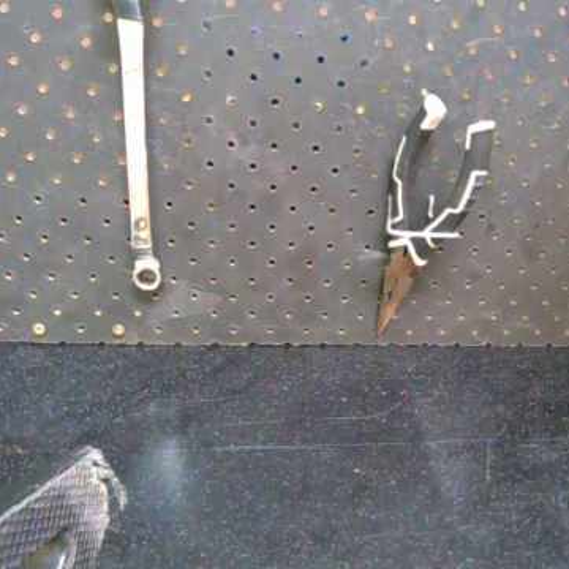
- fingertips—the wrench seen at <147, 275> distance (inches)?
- 11.2 inches
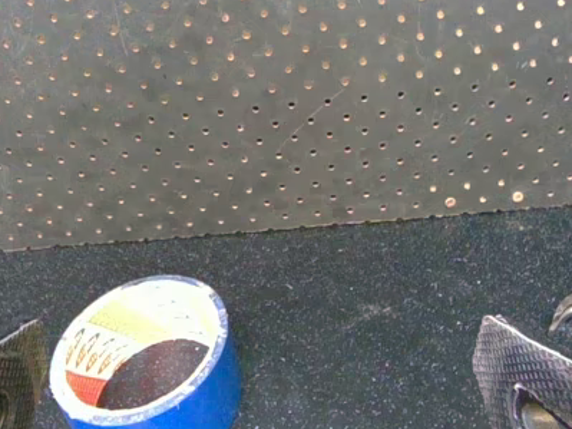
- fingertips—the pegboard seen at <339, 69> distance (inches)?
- 10.2 inches
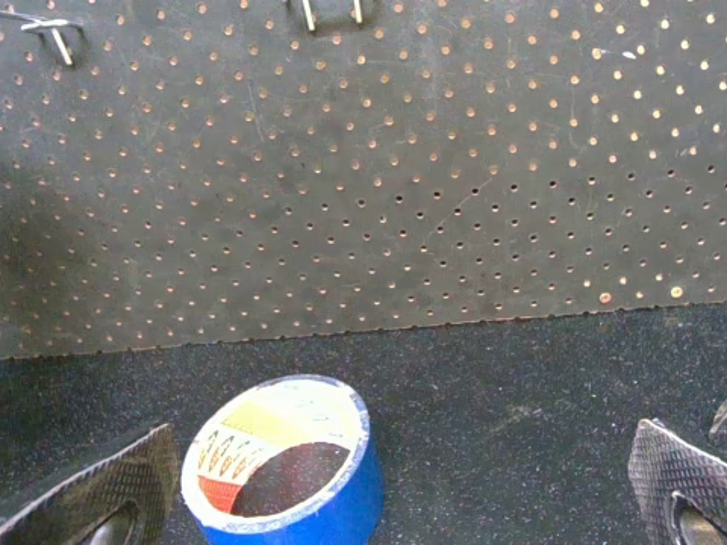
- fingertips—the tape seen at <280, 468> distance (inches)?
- 8.2 inches
